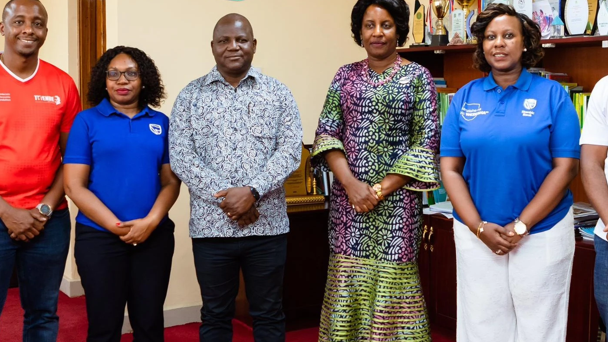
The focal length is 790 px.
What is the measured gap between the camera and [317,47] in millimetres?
5240

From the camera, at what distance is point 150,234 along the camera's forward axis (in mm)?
3014

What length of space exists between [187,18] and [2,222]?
7.05 feet

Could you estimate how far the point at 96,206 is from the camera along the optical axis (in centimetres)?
292

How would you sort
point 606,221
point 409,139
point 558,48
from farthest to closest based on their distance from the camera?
point 558,48
point 409,139
point 606,221

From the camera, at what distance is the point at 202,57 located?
4844 mm

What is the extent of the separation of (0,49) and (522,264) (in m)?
4.73

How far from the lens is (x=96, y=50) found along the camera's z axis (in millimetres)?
5440

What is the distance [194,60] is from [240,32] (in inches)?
72.5

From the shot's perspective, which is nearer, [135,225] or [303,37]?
[135,225]

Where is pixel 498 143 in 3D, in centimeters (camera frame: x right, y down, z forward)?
(70, -10, 282)

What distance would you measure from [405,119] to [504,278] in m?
0.71

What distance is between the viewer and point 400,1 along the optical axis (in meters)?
3.08

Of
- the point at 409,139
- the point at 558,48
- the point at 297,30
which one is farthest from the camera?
the point at 297,30

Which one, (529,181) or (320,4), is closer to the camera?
(529,181)

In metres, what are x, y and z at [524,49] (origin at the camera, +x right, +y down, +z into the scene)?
(0.82, -0.45, 2.90)

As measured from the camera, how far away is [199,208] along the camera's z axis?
3.03 metres

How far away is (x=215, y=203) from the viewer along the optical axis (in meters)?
2.99

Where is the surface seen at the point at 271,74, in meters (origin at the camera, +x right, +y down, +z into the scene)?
(-0.21, -0.62, 5.10)

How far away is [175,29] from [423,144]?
2.21 meters

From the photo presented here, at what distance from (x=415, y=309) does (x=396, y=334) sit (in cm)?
13

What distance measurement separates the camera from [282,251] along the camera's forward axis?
3158mm

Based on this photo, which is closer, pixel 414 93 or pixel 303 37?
pixel 414 93
